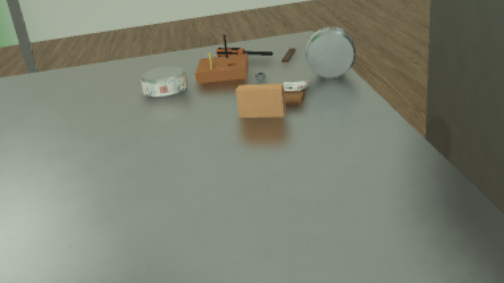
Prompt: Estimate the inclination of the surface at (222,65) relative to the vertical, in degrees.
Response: 87

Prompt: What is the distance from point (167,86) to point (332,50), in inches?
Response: 12

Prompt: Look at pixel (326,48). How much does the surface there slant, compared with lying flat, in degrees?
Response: 90

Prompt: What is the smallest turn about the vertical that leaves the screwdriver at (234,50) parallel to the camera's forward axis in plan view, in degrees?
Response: 58

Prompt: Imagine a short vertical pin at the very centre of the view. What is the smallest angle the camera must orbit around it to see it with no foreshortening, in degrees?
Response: 24

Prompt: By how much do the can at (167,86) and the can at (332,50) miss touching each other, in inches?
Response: 9

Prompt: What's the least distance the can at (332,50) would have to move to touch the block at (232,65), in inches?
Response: 4

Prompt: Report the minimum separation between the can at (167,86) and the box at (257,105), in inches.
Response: 7

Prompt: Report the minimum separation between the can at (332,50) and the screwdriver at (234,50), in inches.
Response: 6

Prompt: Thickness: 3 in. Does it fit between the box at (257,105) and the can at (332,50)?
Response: yes

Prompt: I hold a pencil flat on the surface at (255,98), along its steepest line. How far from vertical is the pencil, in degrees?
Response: 0

